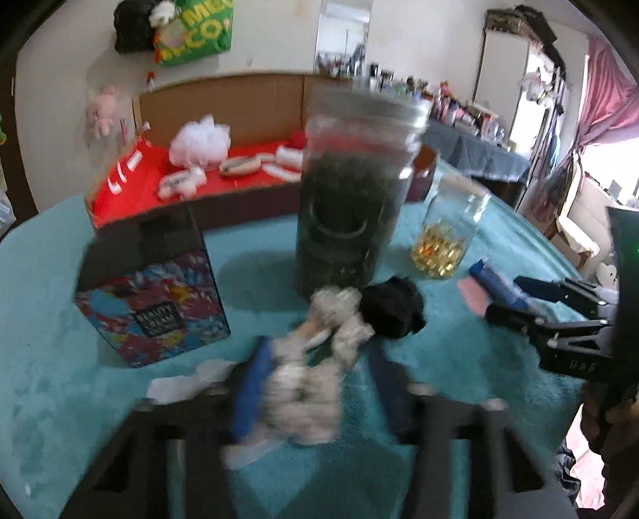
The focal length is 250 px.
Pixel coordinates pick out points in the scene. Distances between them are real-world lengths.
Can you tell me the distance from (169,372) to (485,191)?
0.804 ft

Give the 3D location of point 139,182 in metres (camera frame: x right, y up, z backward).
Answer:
(-0.220, 0.100, -0.240)

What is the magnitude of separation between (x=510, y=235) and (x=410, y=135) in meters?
0.293

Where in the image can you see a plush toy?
(100, 110)

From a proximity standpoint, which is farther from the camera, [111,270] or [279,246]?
[279,246]

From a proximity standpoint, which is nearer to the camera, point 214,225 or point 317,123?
point 317,123

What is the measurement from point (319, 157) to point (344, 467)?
145 millimetres

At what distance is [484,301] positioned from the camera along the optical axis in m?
0.176

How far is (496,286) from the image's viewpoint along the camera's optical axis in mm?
178

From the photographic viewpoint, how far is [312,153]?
0.111m

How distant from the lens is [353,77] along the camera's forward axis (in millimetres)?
1124

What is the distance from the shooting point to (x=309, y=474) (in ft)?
0.268

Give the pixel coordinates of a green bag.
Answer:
[194,28]

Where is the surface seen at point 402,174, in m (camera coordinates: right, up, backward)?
(0.039, 0.040, -0.108)

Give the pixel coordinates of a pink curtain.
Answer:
(602, 98)

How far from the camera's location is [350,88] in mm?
84

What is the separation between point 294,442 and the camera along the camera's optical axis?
9.3cm

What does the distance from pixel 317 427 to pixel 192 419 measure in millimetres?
57

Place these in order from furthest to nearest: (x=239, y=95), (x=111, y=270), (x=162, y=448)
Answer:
(x=239, y=95), (x=111, y=270), (x=162, y=448)

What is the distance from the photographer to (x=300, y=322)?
5.88 inches
